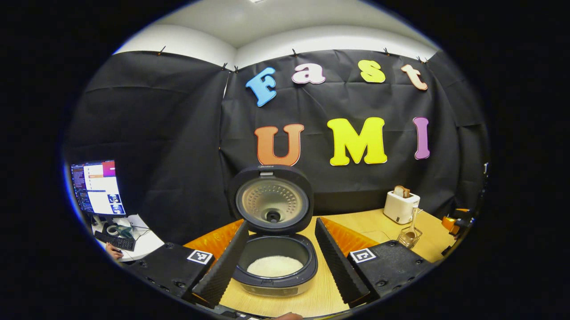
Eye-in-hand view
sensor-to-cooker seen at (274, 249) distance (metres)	0.349
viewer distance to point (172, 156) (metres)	0.638
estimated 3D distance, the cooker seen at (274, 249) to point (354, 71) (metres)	1.071
